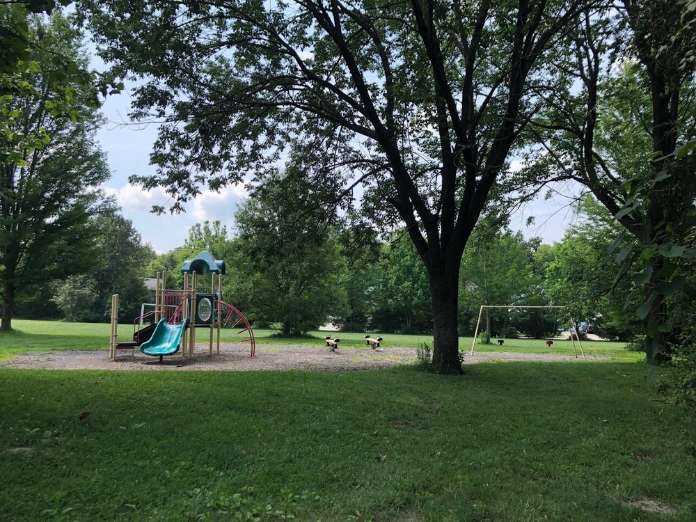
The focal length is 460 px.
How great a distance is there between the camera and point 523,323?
47.9 metres

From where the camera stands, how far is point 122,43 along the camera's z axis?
865 centimetres

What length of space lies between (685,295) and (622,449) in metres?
2.50

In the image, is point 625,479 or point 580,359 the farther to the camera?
point 580,359

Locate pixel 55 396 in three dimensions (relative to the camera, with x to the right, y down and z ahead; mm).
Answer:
(-4050, 1873, 6406)

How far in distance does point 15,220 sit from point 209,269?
10.4 metres

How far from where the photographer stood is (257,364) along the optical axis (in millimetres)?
12789

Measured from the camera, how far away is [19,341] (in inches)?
711

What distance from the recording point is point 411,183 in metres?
11.1

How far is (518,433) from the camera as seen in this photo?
6008 millimetres

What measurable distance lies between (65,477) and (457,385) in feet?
23.4

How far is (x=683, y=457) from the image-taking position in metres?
5.23

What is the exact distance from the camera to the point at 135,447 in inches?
187

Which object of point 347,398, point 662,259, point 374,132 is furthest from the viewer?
point 374,132

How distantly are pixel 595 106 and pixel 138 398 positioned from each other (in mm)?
10604

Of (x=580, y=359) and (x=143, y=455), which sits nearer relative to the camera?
(x=143, y=455)

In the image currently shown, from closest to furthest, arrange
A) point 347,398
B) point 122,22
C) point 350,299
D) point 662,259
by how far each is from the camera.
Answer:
point 662,259 < point 347,398 < point 122,22 < point 350,299

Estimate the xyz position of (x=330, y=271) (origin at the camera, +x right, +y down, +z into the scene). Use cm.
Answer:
(-102, 64, 2756)

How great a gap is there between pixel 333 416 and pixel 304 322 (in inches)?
857

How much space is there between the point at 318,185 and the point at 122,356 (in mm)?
7911

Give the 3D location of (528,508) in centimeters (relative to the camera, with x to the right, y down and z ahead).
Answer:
(148, 202, 379)

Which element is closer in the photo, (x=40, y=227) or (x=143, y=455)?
(x=143, y=455)

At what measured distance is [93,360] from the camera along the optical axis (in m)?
12.6
